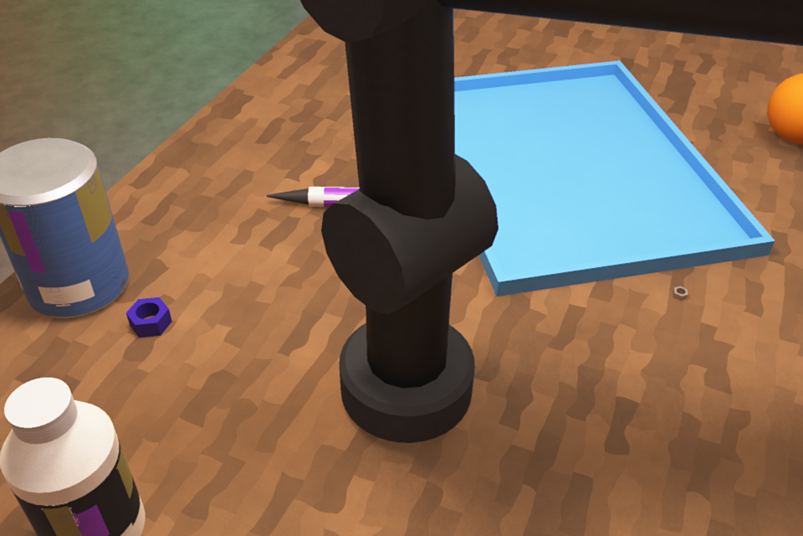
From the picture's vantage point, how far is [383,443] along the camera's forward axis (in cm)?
50.9

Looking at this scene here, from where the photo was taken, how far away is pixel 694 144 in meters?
0.76

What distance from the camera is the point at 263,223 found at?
26.32 inches

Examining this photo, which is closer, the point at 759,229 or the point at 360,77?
the point at 360,77

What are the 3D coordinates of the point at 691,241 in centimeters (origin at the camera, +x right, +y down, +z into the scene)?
(23.3, -2.1, 65.2)

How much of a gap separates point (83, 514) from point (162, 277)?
24.0 cm

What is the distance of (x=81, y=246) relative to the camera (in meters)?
0.55

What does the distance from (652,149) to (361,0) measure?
1.602 ft

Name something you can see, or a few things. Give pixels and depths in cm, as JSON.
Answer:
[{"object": "tray", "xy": [592, 181], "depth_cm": 71.1}, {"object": "nut", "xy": [146, 311], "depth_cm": 58.4}]

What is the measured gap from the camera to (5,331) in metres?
0.58

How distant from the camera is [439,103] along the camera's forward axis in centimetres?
37.7

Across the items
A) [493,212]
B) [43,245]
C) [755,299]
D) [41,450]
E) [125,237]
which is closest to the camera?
[41,450]

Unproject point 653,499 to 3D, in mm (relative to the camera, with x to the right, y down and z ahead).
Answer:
(150, 137, 482)

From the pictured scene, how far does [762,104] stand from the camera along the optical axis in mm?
816

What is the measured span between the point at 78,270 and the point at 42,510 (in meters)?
0.20

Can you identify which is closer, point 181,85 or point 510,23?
point 510,23

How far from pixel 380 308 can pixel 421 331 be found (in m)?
0.04

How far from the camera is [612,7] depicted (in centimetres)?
34.1
